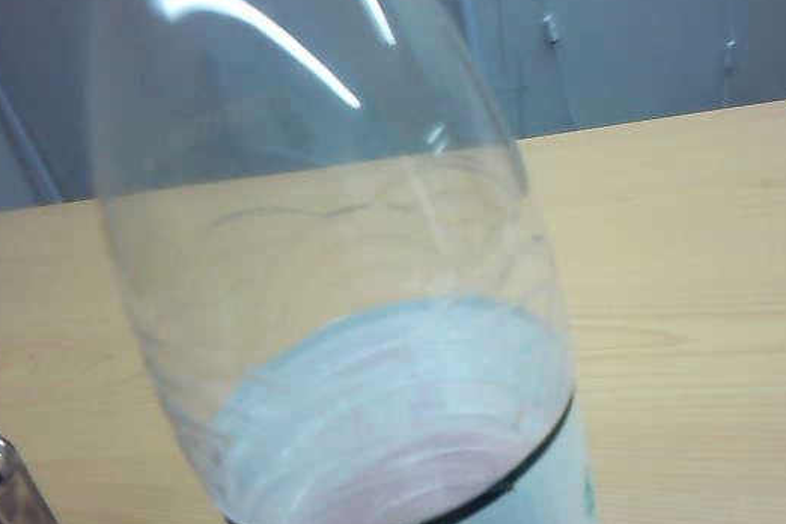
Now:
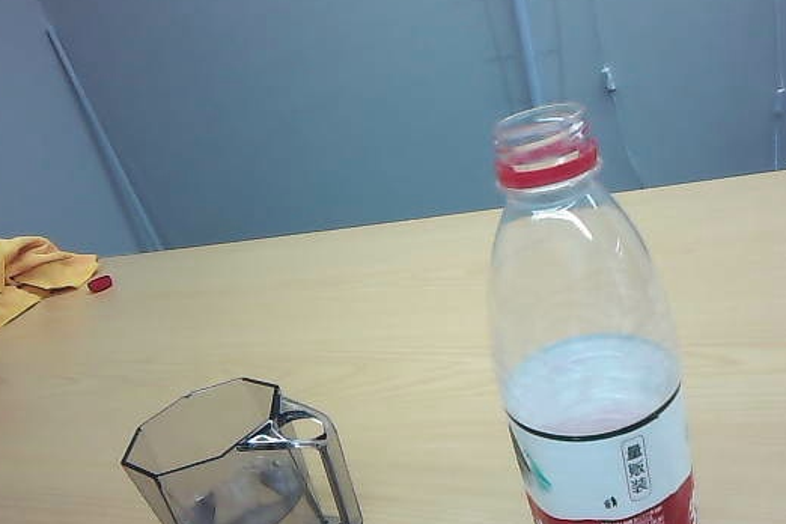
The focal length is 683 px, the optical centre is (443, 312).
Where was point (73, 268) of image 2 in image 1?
out of view
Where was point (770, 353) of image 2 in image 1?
[729, 326]
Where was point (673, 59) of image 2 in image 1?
[618, 8]
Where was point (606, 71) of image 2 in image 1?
[547, 20]
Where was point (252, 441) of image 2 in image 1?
out of view
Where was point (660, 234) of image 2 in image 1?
[592, 179]
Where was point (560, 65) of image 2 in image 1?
[498, 13]
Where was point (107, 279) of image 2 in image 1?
out of view
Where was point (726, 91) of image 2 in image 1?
[673, 44]
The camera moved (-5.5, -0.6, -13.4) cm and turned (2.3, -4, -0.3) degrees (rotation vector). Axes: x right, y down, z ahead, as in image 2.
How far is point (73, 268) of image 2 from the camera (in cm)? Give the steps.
Same point in image 1: out of view, so can't triangulate
Depth by eye ~ 103.4 cm
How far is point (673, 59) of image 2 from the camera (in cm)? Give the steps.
Same point in image 1: (618, 8)
Lens distortion: small
Without the rotation = (618, 8) rotated by (-2.3, 4, 0.3) degrees = (668, 35)
Parallax in y = 35 - 59 = -24 px
Pixels from centre = 35 - 312 = -277 px
Depth = (focal length * move down - pixels from centre * move ahead) / parallax = (683 * (-0.6) - (-277) * (-13.4)) / (-24) = (-409.8 - 3711.8) / (-24) = -4121.6 / (-24) = 171.7 cm
